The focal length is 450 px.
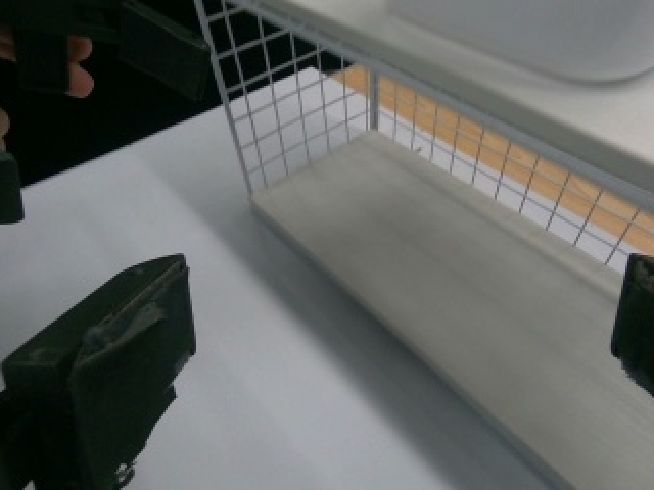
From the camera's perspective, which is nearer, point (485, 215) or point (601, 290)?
point (601, 290)

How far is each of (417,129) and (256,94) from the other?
0.205 meters

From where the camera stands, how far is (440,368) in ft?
0.913

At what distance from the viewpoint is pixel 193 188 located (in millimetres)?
437

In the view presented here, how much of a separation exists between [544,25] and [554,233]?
0.778ft

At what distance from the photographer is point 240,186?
0.434m

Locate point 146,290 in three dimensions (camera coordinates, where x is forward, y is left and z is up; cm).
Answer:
(7.4, 2.9, -0.7)

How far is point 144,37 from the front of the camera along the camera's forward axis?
186mm

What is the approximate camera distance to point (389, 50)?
0.172m

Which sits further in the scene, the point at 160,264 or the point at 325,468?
the point at 325,468

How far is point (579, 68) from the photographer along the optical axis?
136 mm

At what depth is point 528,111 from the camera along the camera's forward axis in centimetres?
13.5

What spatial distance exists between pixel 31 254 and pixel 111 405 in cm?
39.7

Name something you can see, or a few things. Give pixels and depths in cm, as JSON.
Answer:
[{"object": "pale board", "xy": [462, 276], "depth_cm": 32.2}]

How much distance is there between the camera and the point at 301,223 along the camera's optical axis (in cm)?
37.5

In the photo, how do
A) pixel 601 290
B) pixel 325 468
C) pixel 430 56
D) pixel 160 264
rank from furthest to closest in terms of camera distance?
pixel 601 290
pixel 325 468
pixel 430 56
pixel 160 264

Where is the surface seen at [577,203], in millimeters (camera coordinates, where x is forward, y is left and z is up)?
(381, -225, 38)

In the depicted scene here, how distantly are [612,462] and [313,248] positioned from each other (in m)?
0.239
